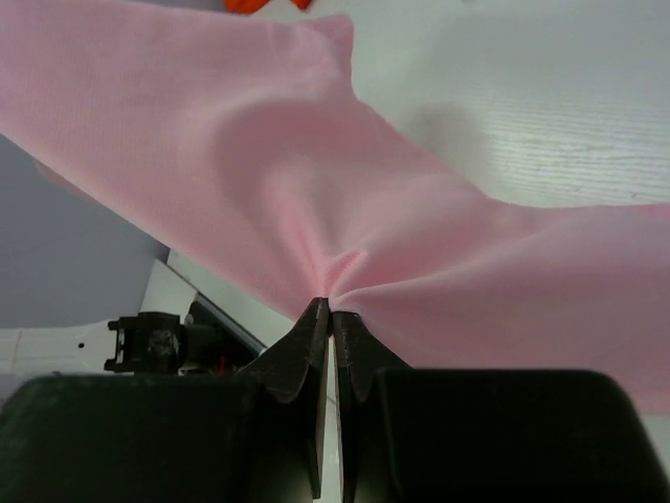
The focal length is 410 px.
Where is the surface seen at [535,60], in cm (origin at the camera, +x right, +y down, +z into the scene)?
(17.3, -16.0, 34.5)

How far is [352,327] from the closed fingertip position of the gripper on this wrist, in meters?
0.04

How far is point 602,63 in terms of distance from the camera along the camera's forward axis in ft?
1.01

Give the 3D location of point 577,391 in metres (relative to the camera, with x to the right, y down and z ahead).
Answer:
(0.019, 0.011, 0.032)

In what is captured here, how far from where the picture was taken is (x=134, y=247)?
0.77 m

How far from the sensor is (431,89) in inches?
16.32

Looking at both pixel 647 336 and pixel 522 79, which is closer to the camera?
pixel 647 336

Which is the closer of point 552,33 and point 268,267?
point 268,267

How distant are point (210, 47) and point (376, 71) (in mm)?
269

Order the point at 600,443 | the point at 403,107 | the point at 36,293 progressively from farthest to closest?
the point at 36,293 → the point at 403,107 → the point at 600,443

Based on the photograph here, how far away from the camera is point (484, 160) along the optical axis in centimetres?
36.3

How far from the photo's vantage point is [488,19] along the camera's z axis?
38.3 cm

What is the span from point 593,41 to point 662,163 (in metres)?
0.11

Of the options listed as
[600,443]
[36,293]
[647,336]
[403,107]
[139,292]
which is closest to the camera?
[600,443]

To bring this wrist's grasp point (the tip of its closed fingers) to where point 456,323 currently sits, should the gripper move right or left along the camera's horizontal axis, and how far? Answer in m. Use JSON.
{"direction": "right", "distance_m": 0.061}

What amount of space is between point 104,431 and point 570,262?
0.841ft

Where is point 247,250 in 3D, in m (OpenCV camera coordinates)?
(-0.039, 0.001, 0.194)

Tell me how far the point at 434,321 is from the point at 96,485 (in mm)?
176

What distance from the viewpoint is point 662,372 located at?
23.8 centimetres

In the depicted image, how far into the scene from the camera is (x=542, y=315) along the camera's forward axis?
22.5 cm

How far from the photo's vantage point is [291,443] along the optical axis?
0.170ft

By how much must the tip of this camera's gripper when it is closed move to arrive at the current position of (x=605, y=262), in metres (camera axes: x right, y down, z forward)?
(0.161, -0.013, 0.091)

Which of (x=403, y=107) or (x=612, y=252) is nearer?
(x=612, y=252)

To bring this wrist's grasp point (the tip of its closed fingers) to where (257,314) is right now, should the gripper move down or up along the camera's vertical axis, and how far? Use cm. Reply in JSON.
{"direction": "down", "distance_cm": 6.6}

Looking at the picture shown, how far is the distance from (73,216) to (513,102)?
683 millimetres

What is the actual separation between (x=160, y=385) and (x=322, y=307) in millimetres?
97

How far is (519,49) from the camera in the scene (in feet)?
1.17
